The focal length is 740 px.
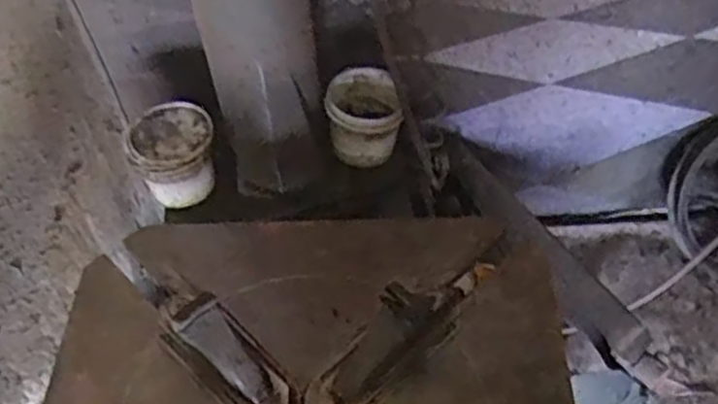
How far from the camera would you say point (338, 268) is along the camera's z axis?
2.974 feet

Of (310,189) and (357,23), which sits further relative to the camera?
(357,23)

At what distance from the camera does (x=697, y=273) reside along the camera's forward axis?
1748 millimetres

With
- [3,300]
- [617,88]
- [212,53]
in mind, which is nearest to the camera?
[3,300]

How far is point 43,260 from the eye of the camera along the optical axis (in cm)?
107.9

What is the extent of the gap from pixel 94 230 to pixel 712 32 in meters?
1.241

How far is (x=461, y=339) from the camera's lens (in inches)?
32.38

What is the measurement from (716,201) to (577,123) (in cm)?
40.4

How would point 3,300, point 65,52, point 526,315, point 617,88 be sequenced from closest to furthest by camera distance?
point 526,315 < point 3,300 < point 65,52 < point 617,88

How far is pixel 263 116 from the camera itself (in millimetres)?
1114

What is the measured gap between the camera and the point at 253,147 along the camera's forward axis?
116.1 centimetres

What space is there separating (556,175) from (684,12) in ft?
1.592

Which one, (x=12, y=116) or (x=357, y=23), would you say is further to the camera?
(x=357, y=23)

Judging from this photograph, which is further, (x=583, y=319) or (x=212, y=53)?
(x=583, y=319)

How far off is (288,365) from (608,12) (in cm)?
94.1

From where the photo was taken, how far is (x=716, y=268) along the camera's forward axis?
174.0 centimetres

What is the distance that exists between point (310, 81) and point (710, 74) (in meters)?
0.916

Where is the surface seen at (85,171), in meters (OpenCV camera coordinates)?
(-0.475, -0.053, 1.287)

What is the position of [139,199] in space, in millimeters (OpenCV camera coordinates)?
(-468, -5, 1577)

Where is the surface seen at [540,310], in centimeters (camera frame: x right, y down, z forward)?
(21.1, 12.6, 85.9)

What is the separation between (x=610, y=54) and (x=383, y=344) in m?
0.925

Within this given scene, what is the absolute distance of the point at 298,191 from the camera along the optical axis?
3.897ft

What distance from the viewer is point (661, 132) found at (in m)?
1.674
